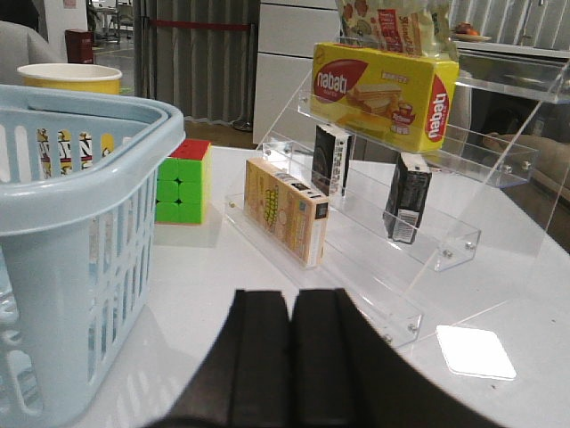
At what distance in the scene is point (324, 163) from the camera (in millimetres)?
506

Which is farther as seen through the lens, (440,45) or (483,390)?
(440,45)

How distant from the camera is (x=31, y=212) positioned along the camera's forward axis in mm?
193

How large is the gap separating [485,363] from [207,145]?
41.5 centimetres

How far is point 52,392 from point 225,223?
0.339 metres

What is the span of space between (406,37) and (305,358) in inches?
18.28

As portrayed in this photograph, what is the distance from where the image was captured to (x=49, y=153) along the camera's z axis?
392 millimetres

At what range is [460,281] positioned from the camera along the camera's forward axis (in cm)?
51.2

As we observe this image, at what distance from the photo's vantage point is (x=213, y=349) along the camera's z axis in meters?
0.089

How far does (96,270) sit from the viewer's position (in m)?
0.263

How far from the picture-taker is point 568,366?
39.2cm

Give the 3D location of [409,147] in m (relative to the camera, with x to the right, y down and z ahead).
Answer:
(0.133, -0.059, 0.461)

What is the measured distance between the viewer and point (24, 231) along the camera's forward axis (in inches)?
7.64

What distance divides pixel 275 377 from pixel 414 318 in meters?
0.338

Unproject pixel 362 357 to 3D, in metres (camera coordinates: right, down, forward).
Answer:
(0.015, 0.029, 0.084)

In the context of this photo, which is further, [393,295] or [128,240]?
[393,295]

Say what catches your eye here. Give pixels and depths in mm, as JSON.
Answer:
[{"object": "tissue", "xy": [407, 197], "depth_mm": 399}]

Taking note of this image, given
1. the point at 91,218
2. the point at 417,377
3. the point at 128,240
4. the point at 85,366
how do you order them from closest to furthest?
the point at 417,377 < the point at 91,218 < the point at 85,366 < the point at 128,240
